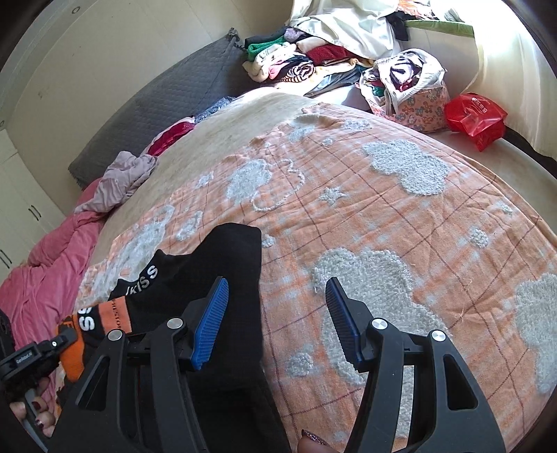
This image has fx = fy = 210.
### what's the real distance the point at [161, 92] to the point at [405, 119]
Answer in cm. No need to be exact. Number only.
190

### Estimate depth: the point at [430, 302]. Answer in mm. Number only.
124

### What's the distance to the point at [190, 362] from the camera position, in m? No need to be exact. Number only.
0.06

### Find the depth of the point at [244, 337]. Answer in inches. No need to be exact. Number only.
7

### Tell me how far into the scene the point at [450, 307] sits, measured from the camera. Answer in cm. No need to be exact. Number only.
11

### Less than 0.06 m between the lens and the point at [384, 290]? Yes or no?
No.

